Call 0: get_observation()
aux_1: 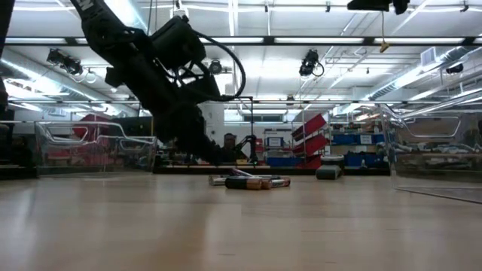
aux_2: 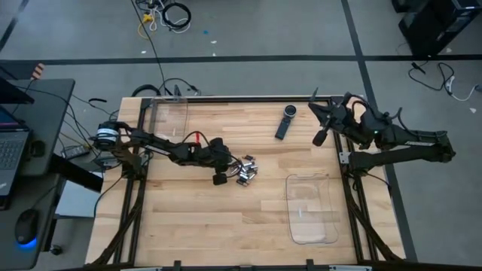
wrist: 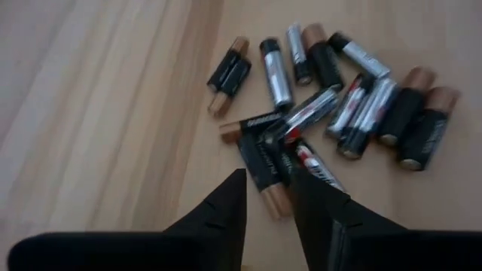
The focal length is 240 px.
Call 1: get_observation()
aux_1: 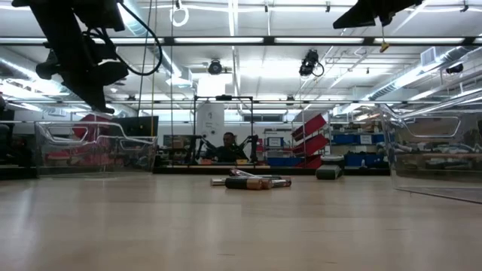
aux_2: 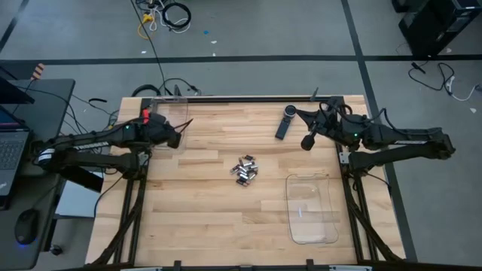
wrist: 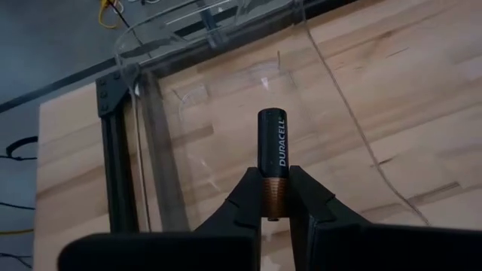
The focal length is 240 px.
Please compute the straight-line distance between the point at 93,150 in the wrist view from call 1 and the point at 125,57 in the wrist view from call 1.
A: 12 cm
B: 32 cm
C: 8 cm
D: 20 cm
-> A
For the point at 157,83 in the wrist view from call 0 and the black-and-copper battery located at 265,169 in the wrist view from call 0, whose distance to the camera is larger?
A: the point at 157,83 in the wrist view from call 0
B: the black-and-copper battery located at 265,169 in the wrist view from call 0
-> A
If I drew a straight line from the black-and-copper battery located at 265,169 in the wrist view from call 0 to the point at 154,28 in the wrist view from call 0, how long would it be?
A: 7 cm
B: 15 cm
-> B
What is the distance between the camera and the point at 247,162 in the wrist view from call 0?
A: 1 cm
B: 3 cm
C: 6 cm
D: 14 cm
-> D
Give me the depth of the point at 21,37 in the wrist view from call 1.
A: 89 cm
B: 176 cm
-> B
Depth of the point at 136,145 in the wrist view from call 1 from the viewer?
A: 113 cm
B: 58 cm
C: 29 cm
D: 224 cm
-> C
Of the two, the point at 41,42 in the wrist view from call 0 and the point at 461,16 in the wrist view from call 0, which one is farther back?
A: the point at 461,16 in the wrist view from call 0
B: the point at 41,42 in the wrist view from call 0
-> B
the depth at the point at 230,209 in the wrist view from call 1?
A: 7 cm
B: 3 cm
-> A
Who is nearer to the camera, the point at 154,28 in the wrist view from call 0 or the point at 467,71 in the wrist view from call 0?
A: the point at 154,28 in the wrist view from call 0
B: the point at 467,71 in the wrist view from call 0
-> B
